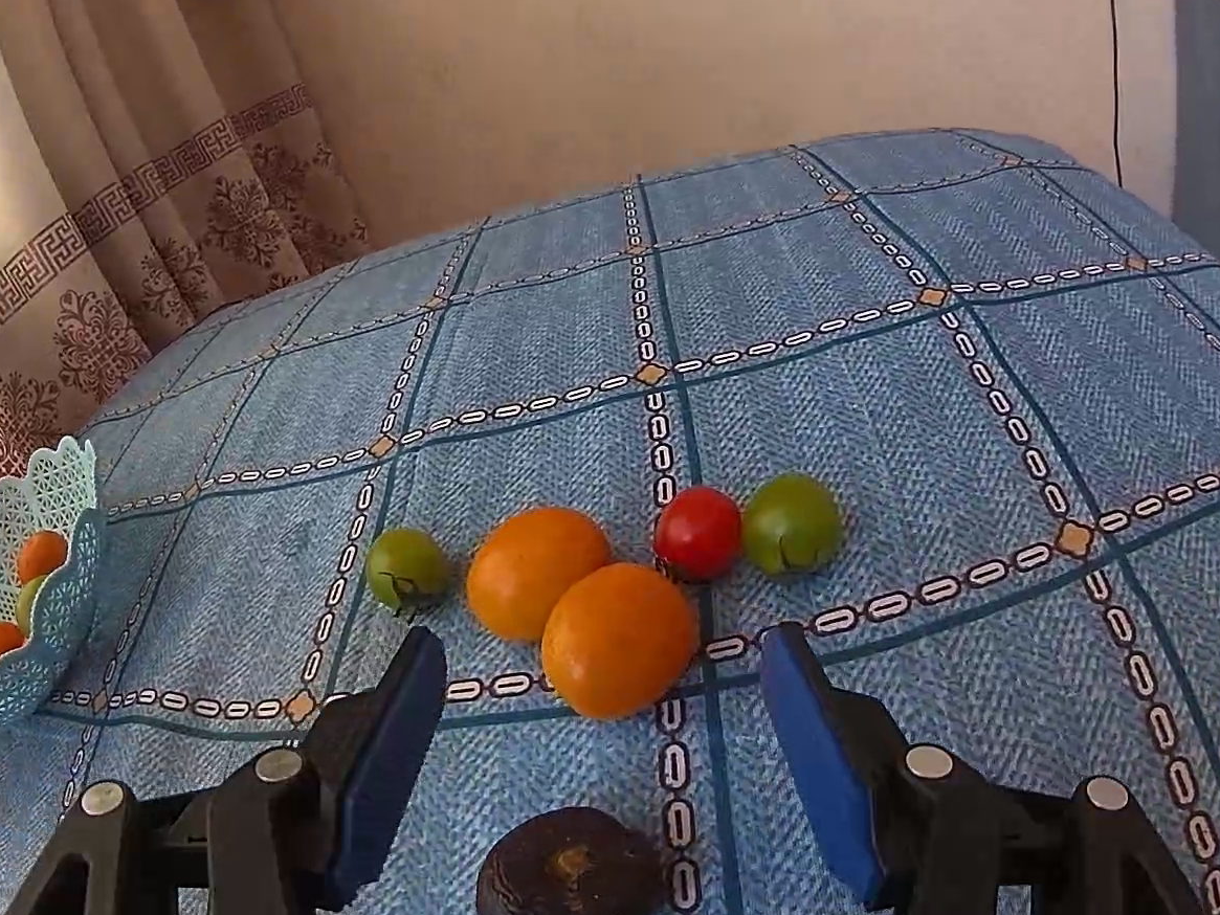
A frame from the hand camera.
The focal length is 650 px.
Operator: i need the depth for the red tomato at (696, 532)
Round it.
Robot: 18 cm
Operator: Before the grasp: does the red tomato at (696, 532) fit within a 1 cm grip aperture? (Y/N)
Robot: N
